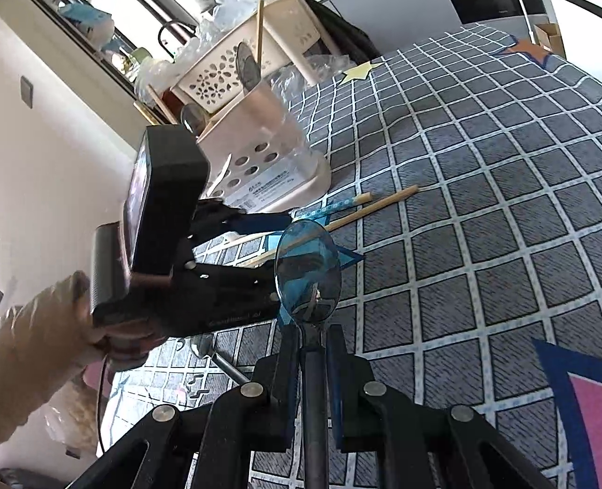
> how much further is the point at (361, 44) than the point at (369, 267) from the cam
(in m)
about 0.42 m
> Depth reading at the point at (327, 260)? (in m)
about 0.13 m
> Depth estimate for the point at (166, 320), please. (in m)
about 0.15 m
